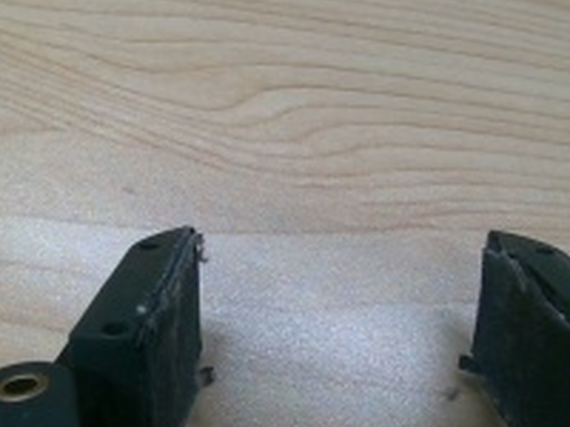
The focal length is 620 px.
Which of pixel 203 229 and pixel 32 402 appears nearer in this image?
pixel 32 402

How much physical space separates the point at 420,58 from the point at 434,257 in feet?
0.176

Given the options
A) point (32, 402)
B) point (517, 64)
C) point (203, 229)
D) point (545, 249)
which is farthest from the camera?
point (517, 64)

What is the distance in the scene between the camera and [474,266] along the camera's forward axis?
11.7 centimetres

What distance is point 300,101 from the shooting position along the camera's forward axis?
13.9cm

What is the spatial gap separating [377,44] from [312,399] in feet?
0.287

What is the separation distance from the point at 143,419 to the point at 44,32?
0.115 meters

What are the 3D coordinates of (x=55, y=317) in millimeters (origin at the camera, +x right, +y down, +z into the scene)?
(-41, 19, 110)

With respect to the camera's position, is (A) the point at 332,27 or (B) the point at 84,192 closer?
(B) the point at 84,192

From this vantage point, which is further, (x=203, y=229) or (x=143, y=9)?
(x=143, y=9)

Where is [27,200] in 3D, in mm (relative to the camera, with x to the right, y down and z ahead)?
(-51, -2, 124)

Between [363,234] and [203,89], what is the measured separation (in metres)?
0.051

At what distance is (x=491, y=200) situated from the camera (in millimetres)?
125

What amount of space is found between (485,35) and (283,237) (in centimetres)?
7.5

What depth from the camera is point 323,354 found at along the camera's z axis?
4.20 inches

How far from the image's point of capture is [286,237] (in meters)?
0.120

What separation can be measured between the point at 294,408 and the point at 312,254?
0.030 metres

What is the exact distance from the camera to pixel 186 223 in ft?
0.399

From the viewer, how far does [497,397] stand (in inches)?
3.81

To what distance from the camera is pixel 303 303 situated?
4.42 inches

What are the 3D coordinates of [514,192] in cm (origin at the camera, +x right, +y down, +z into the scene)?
(4.7, -0.4, 12.6)

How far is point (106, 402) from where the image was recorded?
6.7cm

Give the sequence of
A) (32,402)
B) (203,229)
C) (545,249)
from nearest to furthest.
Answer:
1. (32,402)
2. (545,249)
3. (203,229)
